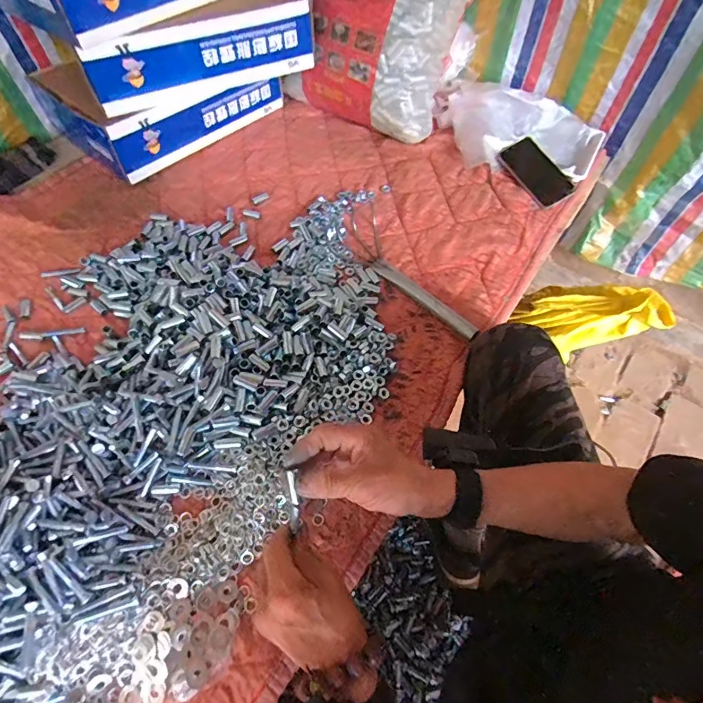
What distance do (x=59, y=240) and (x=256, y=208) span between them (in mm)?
329

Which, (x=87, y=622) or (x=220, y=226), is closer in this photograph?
(x=87, y=622)

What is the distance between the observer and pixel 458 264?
2.379ft

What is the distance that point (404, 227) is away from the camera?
767mm

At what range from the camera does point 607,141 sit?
0.852 meters

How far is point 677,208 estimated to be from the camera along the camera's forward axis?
86.8cm

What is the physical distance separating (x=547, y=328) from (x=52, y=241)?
1.008m

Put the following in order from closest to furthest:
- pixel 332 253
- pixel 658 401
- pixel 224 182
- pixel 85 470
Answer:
pixel 85 470, pixel 332 253, pixel 224 182, pixel 658 401

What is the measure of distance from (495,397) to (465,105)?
2.132 ft

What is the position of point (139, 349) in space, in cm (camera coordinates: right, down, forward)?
(-29.5, -0.3, 59.1)

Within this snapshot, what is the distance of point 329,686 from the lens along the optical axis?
0.324 meters

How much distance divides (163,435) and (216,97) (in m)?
0.646

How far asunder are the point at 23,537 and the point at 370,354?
0.452 m

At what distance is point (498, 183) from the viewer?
2.665ft

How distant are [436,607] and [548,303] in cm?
67.4

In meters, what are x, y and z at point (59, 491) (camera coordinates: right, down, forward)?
(-0.327, 0.157, 0.475)

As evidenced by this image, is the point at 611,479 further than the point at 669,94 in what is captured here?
No

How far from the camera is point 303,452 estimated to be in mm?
410

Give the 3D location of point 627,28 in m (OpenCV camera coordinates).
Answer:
(0.461, -0.539, 0.710)

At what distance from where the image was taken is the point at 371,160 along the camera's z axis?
856 mm

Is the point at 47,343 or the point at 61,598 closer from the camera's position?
the point at 61,598

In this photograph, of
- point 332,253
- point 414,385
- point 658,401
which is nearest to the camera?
point 414,385

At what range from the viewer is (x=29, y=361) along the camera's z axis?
0.601 meters
